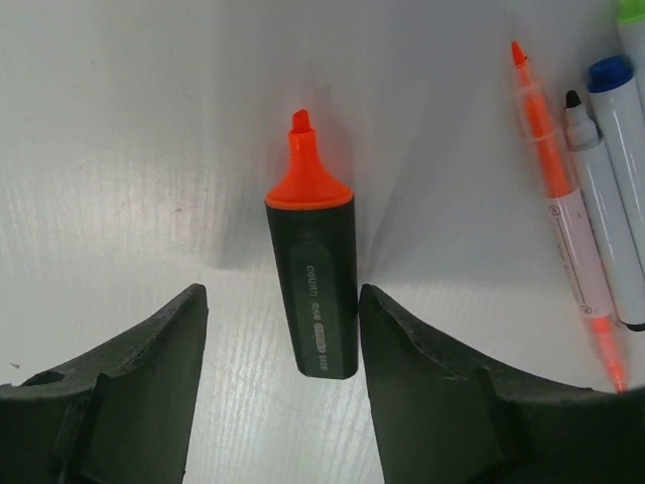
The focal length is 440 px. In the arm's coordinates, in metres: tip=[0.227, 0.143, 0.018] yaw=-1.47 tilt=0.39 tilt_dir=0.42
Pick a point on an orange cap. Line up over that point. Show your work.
Orange cap: at (309, 191)
Going straight down, the gripper lands at: (283, 291)
Gap right in the image ≈ 0.008 m
Gap up in the image ≈ 0.038 m
Image right, in the arm's axes = (cos(yaw), sin(yaw)) = (cos(-1.47), sin(-1.47)) = (0.101, -0.995)
Image up, in the arm's axes = (-sin(yaw), cos(yaw)) = (0.995, 0.101)
Move = gap right × image right + gap up × image up = 0.008 × (0.101, -0.995) + 0.038 × (0.995, 0.101) = (0.039, -0.004) m
Goal = tip + move = (0.227, 0.143) + (0.039, -0.004) = (0.266, 0.139) m
Length of the move = √(0.039² + (-0.004)²) = 0.039 m
Lined up already (within 0.02 m)? 0.039 ≥ 0.02, so no
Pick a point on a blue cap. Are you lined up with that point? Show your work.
Blue cap: at (612, 73)
Going straight down, the gripper lands at: (283, 291)
Gap right in the image ≈ 0.085 m
Gap up in the image ≈ 0.072 m
Image right, in the arm's axes = (cos(yaw), sin(yaw)) = (cos(-1.47), sin(-1.47)) = (0.101, -0.995)
Image up, in the arm's axes = (-sin(yaw), cos(yaw)) = (0.995, 0.101)
Move = gap right × image right + gap up × image up = 0.085 × (0.101, -0.995) + 0.072 × (0.995, 0.101) = (0.080, -0.077) m
Goal = tip + move = (0.227, 0.143) + (0.080, -0.077) = (0.307, 0.066) m
Length of the move = √(0.080² + (-0.077)²) = 0.111 m
Lined up (within 0.02 m)? 0.111 ≥ 0.02, so no
